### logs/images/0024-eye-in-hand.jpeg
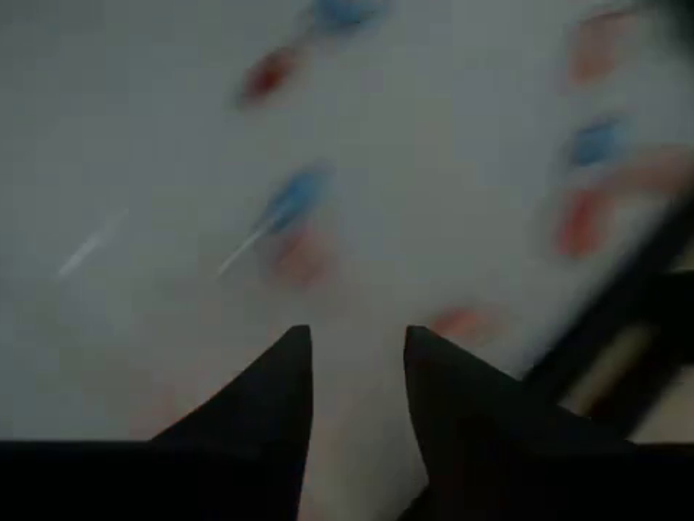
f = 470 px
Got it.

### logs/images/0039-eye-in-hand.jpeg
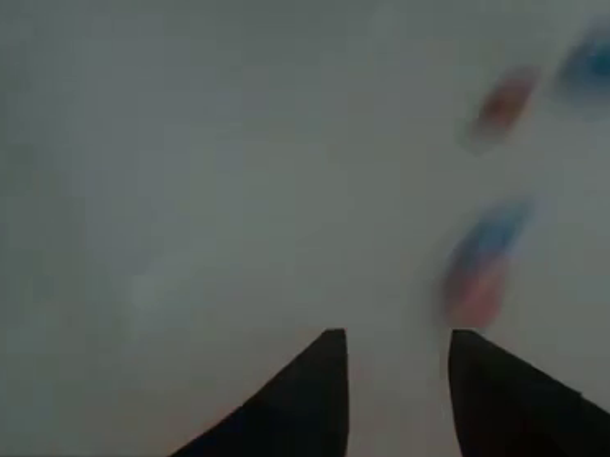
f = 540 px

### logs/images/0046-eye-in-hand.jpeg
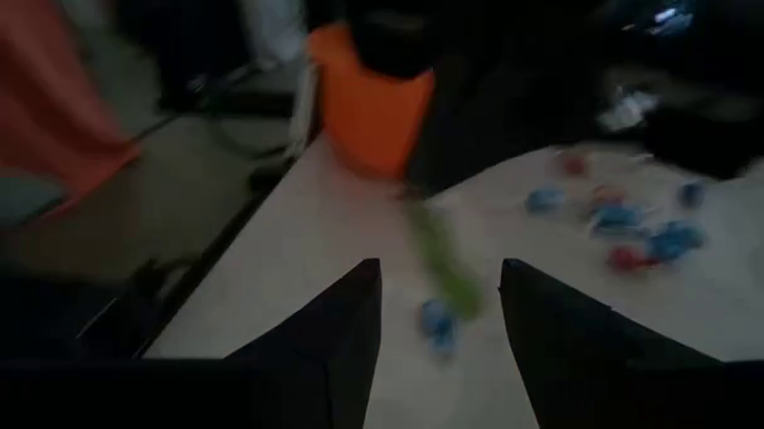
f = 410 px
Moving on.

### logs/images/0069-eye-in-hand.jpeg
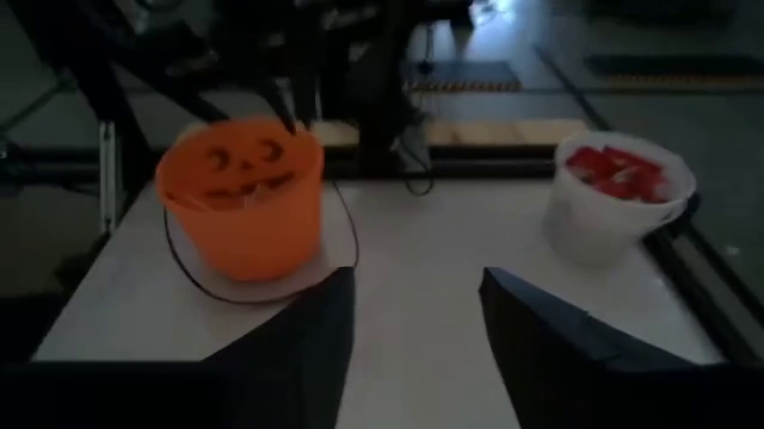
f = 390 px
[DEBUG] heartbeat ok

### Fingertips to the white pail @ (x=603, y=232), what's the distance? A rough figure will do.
41 centimeters

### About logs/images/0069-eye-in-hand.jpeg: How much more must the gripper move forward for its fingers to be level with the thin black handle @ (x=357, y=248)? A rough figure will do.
35 centimeters

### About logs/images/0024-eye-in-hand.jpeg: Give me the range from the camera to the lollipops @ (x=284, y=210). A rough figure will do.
27 centimeters

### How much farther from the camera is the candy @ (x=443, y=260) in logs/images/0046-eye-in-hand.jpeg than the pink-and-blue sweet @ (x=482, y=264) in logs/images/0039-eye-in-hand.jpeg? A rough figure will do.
8 centimeters

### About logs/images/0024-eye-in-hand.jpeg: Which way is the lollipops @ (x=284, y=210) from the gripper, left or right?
left

